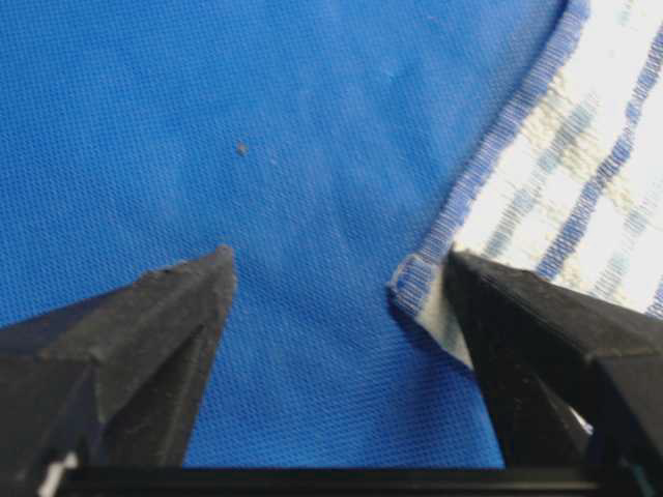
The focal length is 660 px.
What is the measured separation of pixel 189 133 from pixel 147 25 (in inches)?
1.19

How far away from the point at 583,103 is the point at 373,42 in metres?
0.06

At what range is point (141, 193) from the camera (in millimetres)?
157

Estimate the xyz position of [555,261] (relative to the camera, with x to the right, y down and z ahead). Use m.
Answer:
(0.057, 0.004, 0.160)

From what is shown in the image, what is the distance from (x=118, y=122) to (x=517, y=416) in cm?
11.2

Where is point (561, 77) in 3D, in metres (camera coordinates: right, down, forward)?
(0.062, -0.043, 0.167)

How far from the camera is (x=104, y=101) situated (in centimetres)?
16.1

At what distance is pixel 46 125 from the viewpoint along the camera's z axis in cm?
15.9

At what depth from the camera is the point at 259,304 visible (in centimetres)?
15.5

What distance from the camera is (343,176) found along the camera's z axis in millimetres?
160

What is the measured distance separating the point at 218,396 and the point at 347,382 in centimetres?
3.0

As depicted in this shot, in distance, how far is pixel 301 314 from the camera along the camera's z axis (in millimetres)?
155

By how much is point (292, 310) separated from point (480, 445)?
0.05 metres

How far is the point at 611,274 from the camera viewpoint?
0.16 m

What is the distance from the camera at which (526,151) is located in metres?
0.16

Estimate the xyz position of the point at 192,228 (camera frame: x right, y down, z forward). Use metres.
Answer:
(-0.030, -0.004, 0.156)

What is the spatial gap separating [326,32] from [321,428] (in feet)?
0.32

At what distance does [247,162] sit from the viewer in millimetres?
159
